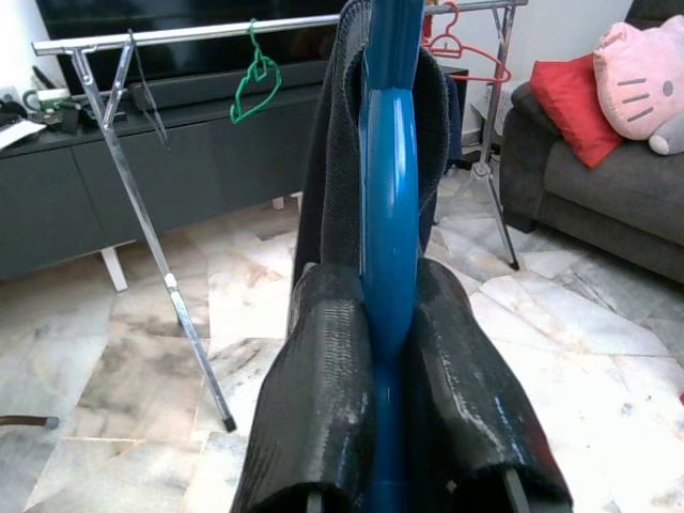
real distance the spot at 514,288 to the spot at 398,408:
56.7 inches.
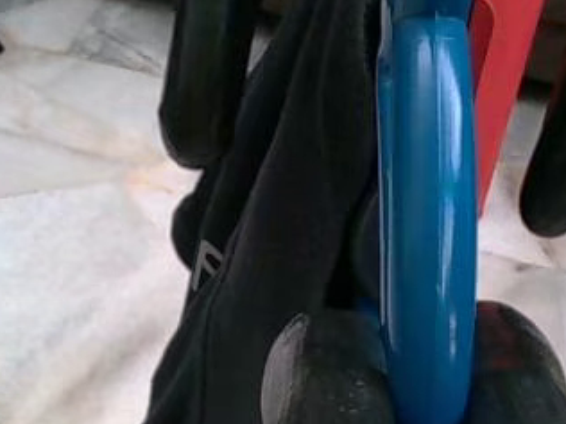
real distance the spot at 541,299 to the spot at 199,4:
42.2 inches.
